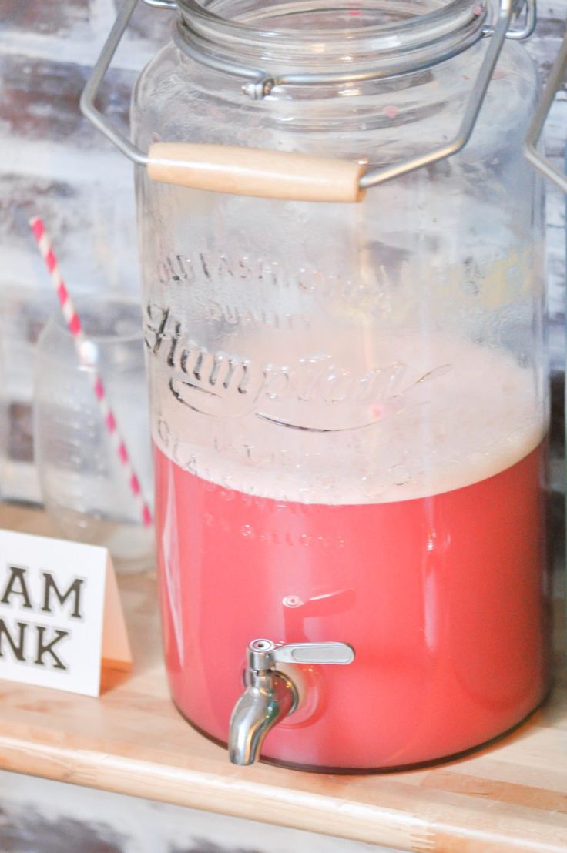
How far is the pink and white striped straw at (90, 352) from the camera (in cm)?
138.0
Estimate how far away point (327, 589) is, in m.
1.190
